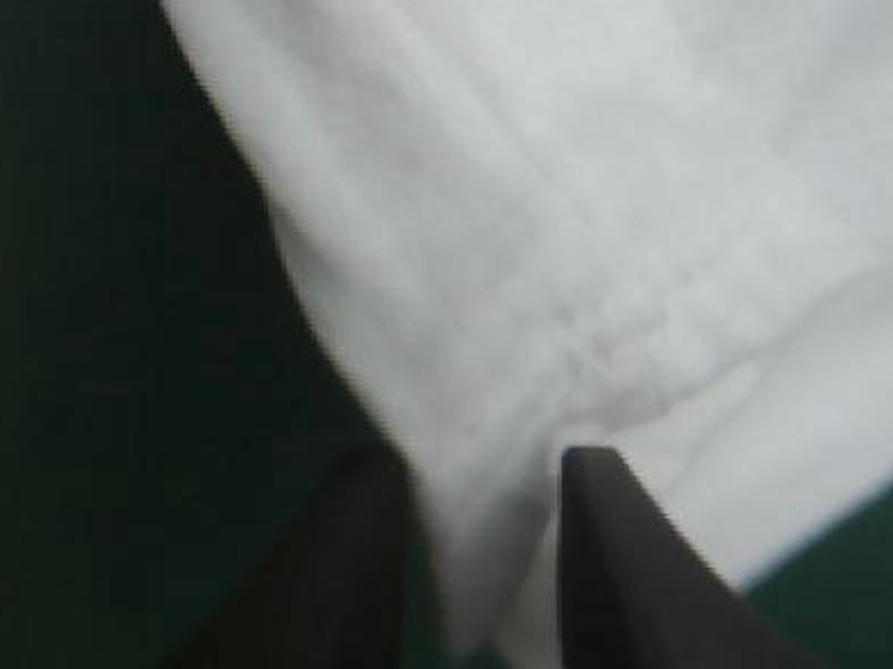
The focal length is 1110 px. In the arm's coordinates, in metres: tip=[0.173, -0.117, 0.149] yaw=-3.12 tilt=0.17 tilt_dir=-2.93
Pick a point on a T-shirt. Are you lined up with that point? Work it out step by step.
T-shirt: at (715, 68)
Spot straight below the gripper: (417, 297)
Gap right in the picture ≈ 0.047 m
Gap up in the picture ≈ 0.036 m
Picture right, in the arm's axes = (cos(yaw), sin(yaw)) = (cos(-3.12), sin(-3.12)) = (-1.000, -0.022)
Picture up, in the arm's axes = (-sin(yaw), cos(yaw)) = (0.022, -1.000)
Move = gap right × picture right + gap up × picture up = 0.047 × (-1.000, -0.022) + 0.036 × (0.022, -1.000) = (-0.046, -0.037) m
Target = tip + move = (0.173, -0.117) + (-0.046, -0.037) = (0.127, -0.154) m
Length of the move = √((-0.046)² + (-0.037)²) = 0.059 m
Lined up (within 0.02 m)? 0.059 ≥ 0.02, so no
